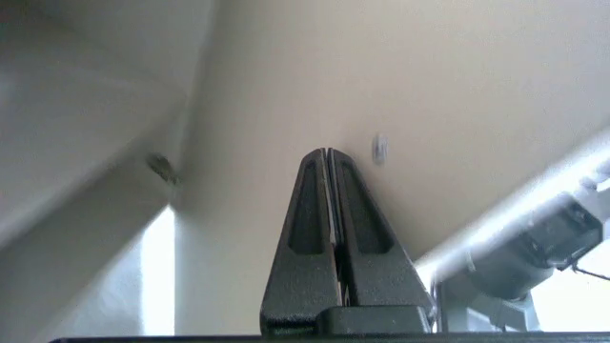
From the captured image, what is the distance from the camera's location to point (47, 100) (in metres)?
0.37

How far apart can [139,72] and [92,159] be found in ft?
0.59

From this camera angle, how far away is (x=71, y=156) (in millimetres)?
337

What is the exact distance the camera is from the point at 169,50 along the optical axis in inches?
16.99

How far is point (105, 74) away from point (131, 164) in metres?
0.21

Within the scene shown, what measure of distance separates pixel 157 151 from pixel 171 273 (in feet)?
0.97

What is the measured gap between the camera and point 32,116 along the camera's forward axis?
0.34m

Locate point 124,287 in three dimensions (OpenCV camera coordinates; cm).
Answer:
(-36.7, 23.2, 63.3)

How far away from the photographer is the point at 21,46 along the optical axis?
40.5 centimetres

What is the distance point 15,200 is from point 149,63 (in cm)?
25.5

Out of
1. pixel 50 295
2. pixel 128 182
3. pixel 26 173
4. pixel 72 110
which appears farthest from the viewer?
pixel 128 182

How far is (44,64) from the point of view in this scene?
0.40 m

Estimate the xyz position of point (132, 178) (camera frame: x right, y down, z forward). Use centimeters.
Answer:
(-34.3, 0.8, 62.0)

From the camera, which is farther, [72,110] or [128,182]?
[128,182]

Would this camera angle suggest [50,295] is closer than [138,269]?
Yes

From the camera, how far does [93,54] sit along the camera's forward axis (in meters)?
0.45

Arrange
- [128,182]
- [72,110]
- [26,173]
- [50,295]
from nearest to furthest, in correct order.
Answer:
1. [26,173]
2. [72,110]
3. [50,295]
4. [128,182]

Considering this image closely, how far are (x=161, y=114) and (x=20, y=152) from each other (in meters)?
0.16

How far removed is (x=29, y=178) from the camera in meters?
0.30

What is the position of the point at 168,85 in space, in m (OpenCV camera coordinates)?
(-0.204, -0.135, 0.468)

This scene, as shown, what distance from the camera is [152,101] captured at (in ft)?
1.45

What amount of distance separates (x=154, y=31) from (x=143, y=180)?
303 mm
